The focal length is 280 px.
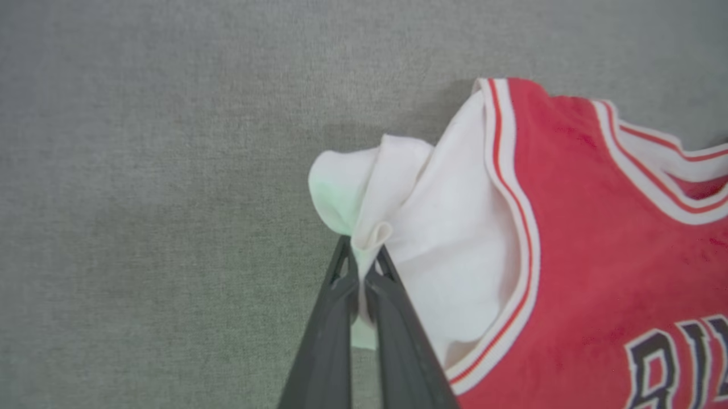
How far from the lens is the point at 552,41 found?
0.655ft

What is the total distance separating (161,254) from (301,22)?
154 millimetres

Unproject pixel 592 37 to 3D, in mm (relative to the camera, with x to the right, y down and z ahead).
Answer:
(180, -124, 209)

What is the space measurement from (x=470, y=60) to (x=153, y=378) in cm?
25.4

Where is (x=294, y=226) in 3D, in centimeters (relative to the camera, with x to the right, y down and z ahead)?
(-3.6, 1.6, 15.1)

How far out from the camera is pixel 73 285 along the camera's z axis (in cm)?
13.1

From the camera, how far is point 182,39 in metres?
0.16

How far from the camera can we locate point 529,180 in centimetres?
15.0

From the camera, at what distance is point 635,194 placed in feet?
0.55

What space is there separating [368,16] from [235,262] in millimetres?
169

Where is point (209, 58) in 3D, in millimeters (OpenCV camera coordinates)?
(-87, -80, 160)

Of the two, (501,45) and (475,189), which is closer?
(475,189)

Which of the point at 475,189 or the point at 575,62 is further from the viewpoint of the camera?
the point at 575,62

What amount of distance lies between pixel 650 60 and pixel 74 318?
0.42m

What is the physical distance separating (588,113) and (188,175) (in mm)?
232

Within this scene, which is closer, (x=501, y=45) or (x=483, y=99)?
(x=483, y=99)

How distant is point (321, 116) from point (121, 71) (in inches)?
4.44

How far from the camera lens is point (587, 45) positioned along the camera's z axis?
206 millimetres

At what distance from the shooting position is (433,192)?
0.423 feet

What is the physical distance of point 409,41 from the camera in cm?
18.1

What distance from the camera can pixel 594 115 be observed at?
0.544ft
